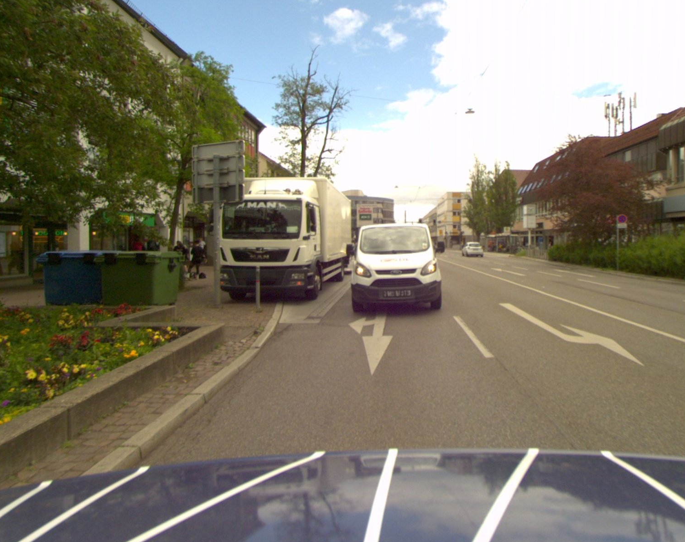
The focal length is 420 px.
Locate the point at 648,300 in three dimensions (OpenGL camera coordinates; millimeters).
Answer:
(8102, -799, -10106)

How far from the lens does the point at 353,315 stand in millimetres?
9225

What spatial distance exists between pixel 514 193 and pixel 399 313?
48.6m

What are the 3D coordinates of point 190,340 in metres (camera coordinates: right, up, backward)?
(-2.05, -0.95, -6.20)

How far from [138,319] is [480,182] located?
239 ft

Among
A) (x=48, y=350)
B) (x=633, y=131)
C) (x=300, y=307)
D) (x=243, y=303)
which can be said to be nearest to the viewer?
(x=48, y=350)

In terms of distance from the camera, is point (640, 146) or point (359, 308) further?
point (640, 146)

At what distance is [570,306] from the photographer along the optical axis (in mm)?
9199

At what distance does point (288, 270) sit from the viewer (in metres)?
10.3

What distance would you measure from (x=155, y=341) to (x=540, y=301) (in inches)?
341

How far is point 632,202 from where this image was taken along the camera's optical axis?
19015mm

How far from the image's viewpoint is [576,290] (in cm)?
1222

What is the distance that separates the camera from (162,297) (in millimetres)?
8700

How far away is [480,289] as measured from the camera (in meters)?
13.0

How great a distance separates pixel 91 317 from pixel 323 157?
81.4ft

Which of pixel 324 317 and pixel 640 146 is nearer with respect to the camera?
pixel 324 317

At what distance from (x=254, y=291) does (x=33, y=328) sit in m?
3.63

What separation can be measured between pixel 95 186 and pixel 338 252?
361 inches

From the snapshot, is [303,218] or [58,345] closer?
[58,345]

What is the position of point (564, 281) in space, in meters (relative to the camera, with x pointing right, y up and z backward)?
(8.62, -0.42, -15.09)

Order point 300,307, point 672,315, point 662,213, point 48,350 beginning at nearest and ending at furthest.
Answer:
point 48,350 → point 672,315 → point 300,307 → point 662,213

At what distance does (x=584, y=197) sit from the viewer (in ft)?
71.7

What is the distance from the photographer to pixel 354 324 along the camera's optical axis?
28.1 feet
